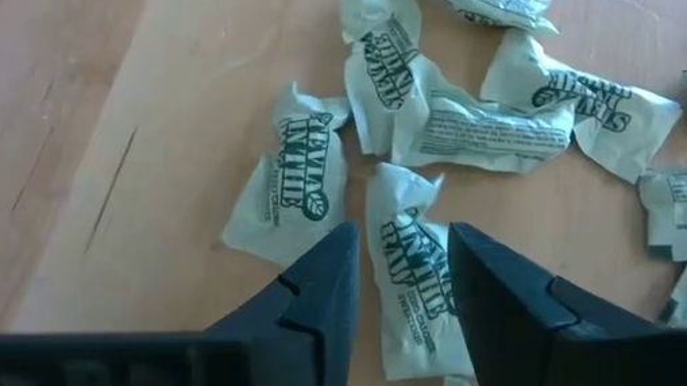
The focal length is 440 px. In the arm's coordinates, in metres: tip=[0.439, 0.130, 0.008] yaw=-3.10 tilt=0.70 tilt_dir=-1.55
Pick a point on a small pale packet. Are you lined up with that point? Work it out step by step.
Small pale packet: at (288, 211)
Spot straight below the gripper: (412, 246)
Error right in the picture ≈ -0.033 m
Error up in the picture ≈ 0.010 m
Picture right, in the arm's axes = (cos(yaw), sin(yaw)) = (cos(-3.10), sin(-3.10)) = (-0.999, -0.042)
Picture up, in the arm's axes = (-sin(yaw), cos(yaw)) = (0.042, -0.999)
Move = error right × picture right + error up × picture up = -0.033 × (-0.999, -0.042) + 0.010 × (0.042, -0.999) = (0.033, -0.009) m
Goal = tip + move = (0.439, 0.130) + (0.033, -0.009) = (0.472, 0.121) m
Length of the move = √(0.033² + (-0.009)²) = 0.034 m
Lined up (within 0.02 m)? 0.034 ≥ 0.02, so no
